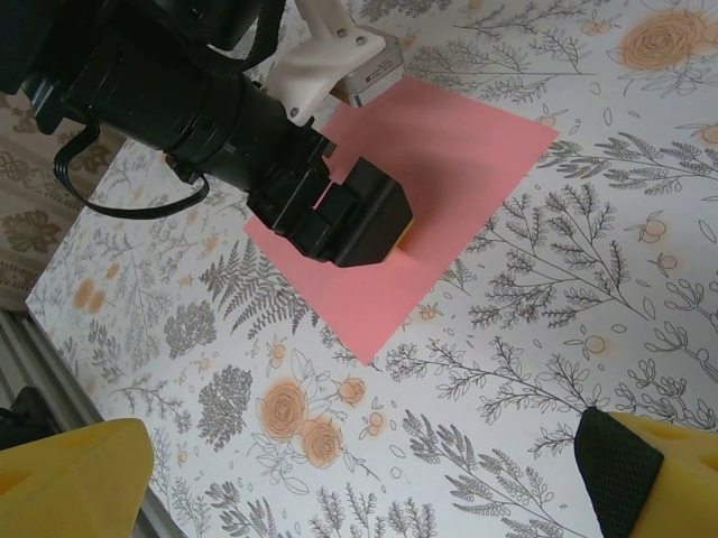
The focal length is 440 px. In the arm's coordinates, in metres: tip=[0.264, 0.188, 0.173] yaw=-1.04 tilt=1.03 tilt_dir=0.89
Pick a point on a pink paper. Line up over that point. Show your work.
Pink paper: pixel (457, 151)
Where the gripper would land: (530, 471)
Error right in the image ≈ -0.009 m
Error up in the image ≈ 0.209 m
Image right, in the arm's axes = (cos(yaw), sin(yaw)) = (cos(-1.04), sin(-1.04)) = (0.506, -0.862)
Image up, in the arm's axes = (-sin(yaw), cos(yaw)) = (0.862, 0.506)
Move = error right × image right + error up × image up = -0.009 × (0.506, -0.862) + 0.209 × (0.862, 0.506) = (0.176, 0.114) m
Goal = tip + move = (0.264, 0.188) + (0.176, 0.114) = (0.440, 0.302) m
Distance to move = √(0.176² + 0.114²) = 0.210 m
Lined up to begin with (within 0.02 m)? 0.210 ≥ 0.02, so no
